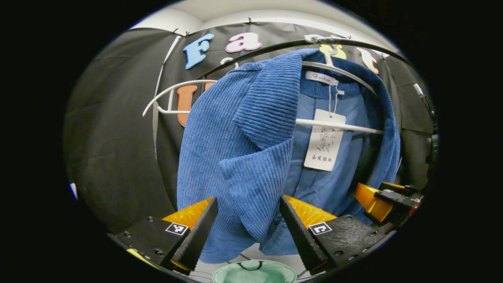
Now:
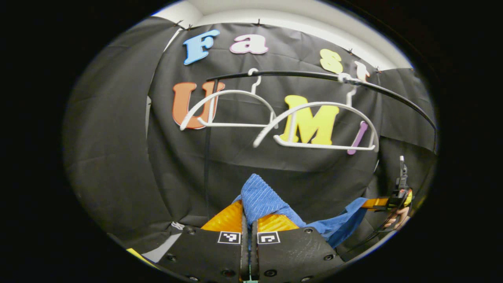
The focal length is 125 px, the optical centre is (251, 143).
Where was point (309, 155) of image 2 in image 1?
hidden
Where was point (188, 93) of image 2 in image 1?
[190, 95]
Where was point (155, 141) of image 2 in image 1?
[163, 142]
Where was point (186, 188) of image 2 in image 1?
hidden
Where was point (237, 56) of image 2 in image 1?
[233, 55]
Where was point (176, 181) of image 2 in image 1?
hidden
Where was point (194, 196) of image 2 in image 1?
hidden
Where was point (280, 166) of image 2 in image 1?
hidden
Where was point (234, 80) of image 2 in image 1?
hidden
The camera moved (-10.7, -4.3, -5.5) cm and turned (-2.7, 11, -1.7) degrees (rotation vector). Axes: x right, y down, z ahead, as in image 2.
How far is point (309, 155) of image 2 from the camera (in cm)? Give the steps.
Match in image 1: hidden, so can't triangulate
Depth ≈ 68.1 cm
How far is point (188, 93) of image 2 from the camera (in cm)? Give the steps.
Match in image 1: (190, 95)
Lens distortion: too large to triangulate
Depth ≈ 57.4 cm
